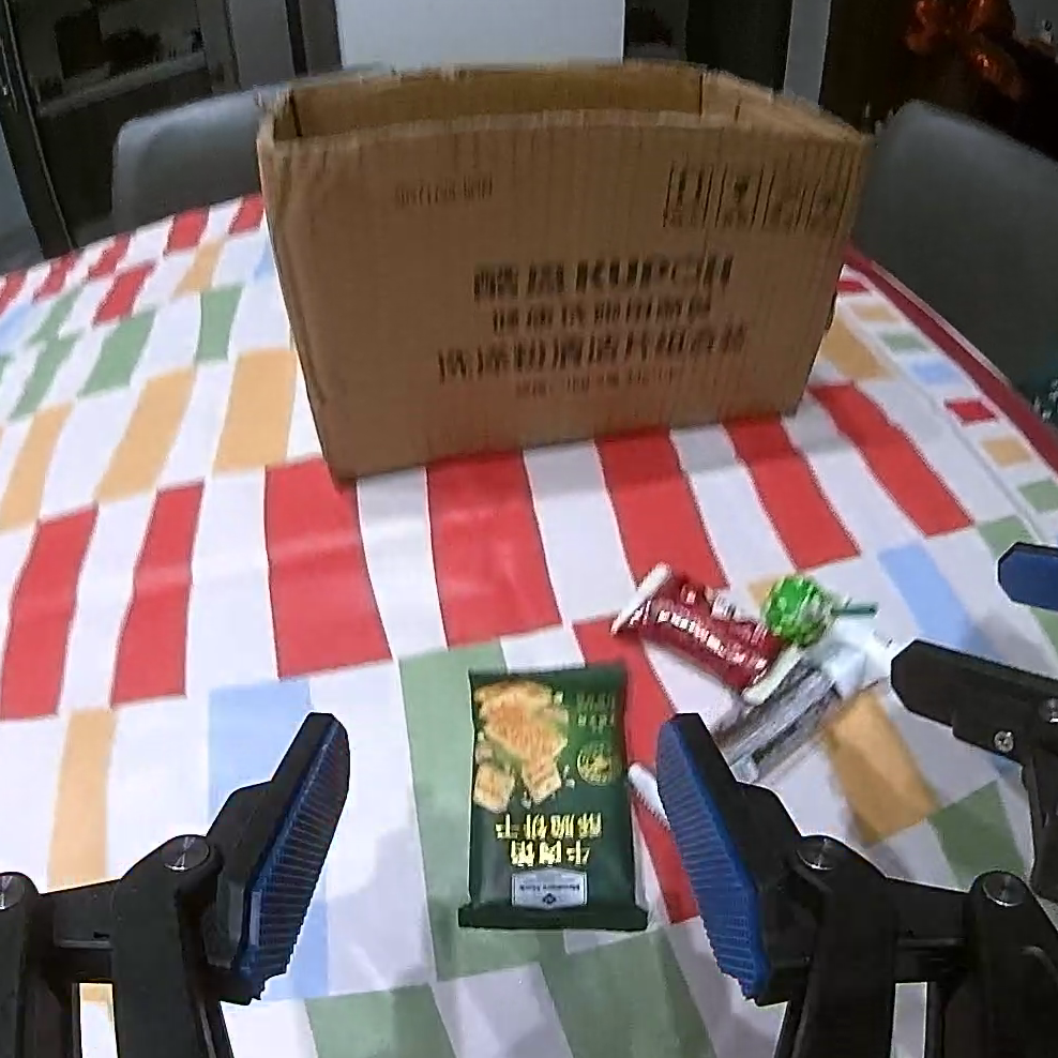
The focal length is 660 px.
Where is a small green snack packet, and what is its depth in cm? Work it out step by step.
Position in the image: (548, 839)
Edge pixels: (472, 798), (628, 798)
Apparent size = 628 − 472 = 156 px
Actual size ≈ 4.5 cm
Distance from the camera = focal length × actual size / apparent size = 660 × 4.5 / 156 = 19.0 cm
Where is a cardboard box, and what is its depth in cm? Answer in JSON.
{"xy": [512, 258], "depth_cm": 21.2}
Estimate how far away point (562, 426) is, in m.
0.281
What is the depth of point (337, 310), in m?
0.214
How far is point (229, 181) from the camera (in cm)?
61.6
